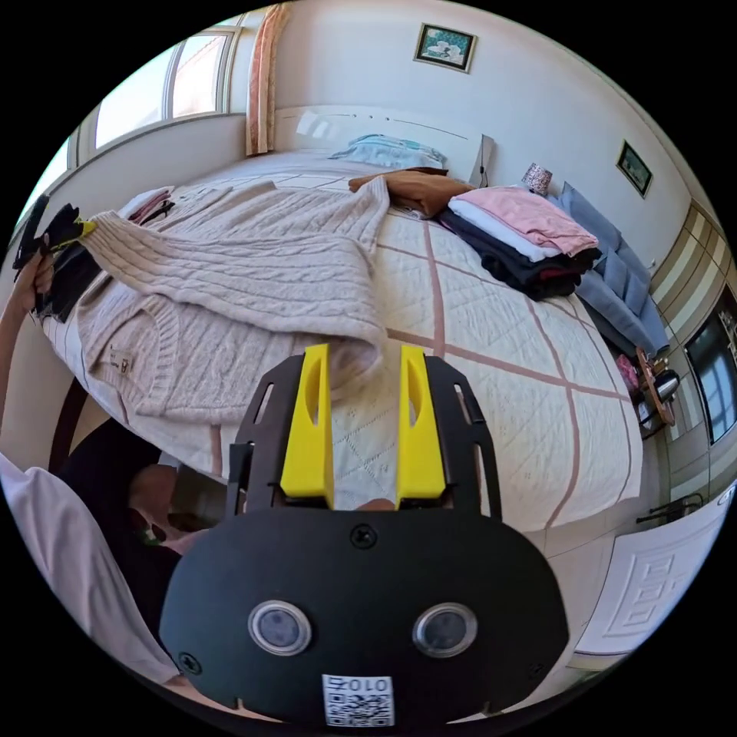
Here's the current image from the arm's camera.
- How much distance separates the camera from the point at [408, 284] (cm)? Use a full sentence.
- From where the picture was taken, the point at [408, 284] is about 28.9 cm away.
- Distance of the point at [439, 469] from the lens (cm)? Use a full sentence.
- From the lens, the point at [439, 469] is about 6.5 cm away.
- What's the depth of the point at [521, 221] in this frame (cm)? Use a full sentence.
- By my estimate, the point at [521, 221] is 30.2 cm from the camera.
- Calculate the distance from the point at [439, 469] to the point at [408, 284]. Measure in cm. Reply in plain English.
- Straight-line distance, the point at [439, 469] to the point at [408, 284]: 27.8 cm.
